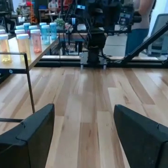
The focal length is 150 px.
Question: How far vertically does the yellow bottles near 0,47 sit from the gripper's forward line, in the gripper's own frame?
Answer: up 2.0cm

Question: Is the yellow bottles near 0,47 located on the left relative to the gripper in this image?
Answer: yes

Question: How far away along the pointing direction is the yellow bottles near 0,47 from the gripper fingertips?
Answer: 25.0cm

